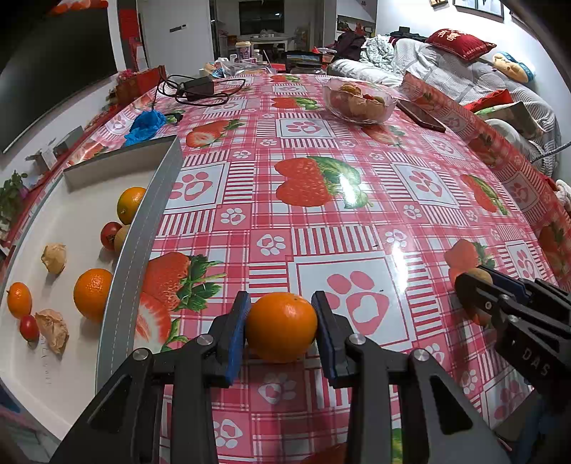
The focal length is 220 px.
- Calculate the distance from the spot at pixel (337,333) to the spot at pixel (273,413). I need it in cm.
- 5.7 centimeters
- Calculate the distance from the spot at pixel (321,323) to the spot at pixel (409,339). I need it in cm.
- 6.7 centimeters
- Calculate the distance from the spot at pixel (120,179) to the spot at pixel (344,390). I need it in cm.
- 29.9 centimeters
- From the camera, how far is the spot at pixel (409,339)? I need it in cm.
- 10.8 centimeters
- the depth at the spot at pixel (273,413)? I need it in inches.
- 3.4 inches
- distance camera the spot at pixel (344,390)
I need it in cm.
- 9.4 centimeters
